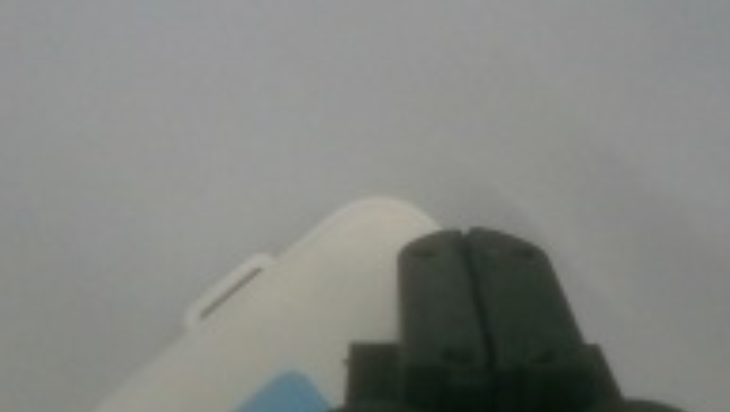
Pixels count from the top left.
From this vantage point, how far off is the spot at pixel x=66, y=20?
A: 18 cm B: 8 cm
A
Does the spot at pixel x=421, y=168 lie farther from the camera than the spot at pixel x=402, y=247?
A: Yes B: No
A
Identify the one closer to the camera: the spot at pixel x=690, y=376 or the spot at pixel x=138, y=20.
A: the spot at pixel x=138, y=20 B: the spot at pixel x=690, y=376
B
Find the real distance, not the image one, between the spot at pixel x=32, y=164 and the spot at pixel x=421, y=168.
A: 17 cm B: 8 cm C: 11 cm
B
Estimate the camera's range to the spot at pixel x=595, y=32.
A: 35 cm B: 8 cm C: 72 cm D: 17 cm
D
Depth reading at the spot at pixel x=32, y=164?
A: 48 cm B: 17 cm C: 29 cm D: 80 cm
B
